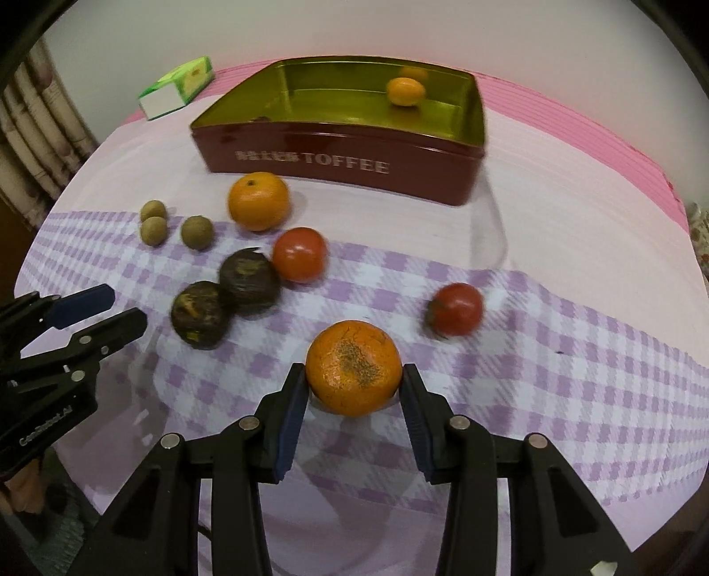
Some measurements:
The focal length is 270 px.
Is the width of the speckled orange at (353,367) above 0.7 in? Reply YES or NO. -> YES
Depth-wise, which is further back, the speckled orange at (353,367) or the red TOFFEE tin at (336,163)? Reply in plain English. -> The more distant is the red TOFFEE tin.
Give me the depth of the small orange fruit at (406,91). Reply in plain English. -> Its depth is about 8.4 in.
